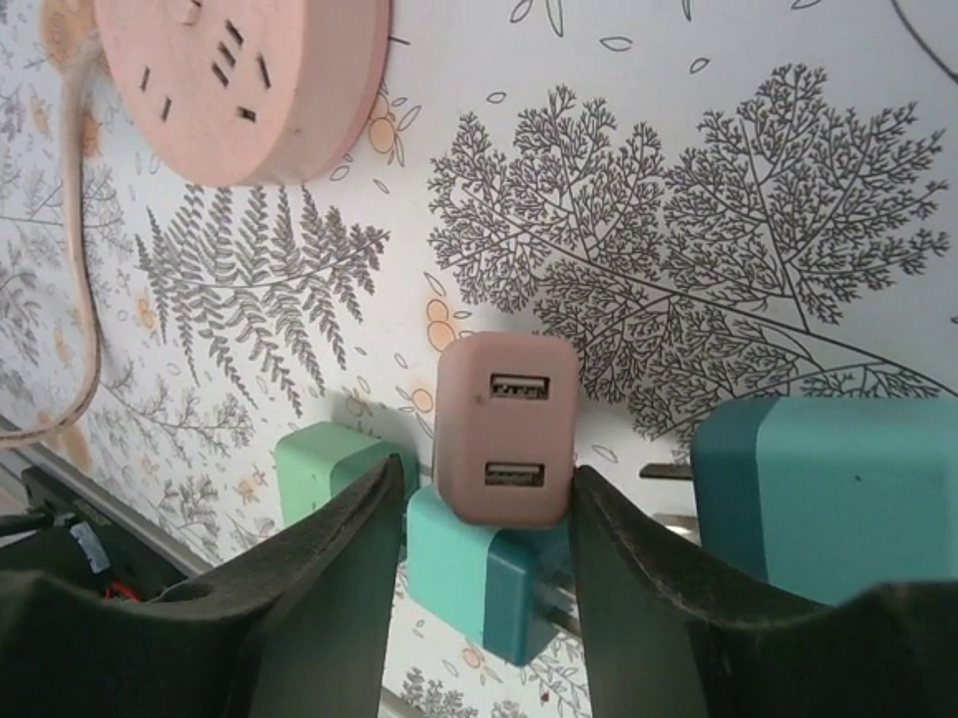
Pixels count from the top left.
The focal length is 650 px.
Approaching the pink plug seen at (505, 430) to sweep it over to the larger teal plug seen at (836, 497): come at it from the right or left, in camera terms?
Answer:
left
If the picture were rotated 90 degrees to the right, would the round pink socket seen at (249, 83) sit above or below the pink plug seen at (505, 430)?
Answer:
above
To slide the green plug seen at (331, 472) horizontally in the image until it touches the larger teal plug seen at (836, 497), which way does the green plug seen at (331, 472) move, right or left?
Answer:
right
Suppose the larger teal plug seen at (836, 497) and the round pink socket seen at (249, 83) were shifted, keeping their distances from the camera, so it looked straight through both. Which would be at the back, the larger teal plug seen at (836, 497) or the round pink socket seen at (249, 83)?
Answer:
the round pink socket
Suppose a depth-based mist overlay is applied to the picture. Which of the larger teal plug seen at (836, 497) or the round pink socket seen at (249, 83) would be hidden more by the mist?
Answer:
the round pink socket
